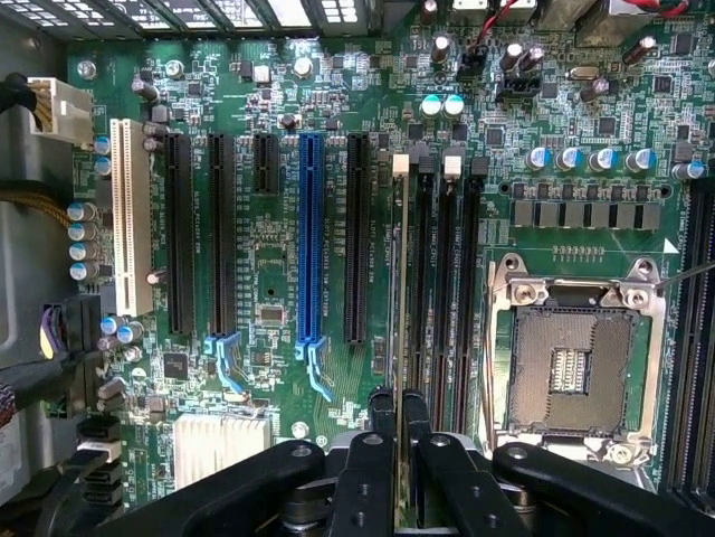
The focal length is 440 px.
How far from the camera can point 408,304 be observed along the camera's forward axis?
0.645ft

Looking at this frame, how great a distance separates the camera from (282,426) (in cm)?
21.1

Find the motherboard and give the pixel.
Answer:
[268,262]

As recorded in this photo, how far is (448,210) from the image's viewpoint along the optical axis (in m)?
0.190

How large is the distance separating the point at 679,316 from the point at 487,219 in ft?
0.304

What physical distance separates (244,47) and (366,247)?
10.4 cm

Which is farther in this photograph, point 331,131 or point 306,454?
point 331,131

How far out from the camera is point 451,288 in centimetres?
19.4

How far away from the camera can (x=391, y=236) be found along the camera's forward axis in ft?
0.639

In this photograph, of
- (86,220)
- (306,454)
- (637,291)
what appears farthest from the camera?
(86,220)

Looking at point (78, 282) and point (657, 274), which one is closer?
point (657, 274)

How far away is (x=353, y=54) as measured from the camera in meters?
0.189

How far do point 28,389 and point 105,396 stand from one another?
61 mm

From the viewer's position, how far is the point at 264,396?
0.210 m

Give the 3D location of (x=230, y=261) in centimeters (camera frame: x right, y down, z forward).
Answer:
(-5.8, -0.6, 20.1)

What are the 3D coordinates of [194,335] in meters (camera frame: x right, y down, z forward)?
(-0.077, 0.029, 0.209)

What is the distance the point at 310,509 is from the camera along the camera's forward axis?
95 mm

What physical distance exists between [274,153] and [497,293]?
11.6 cm

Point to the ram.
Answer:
(400,281)

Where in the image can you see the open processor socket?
(570, 358)
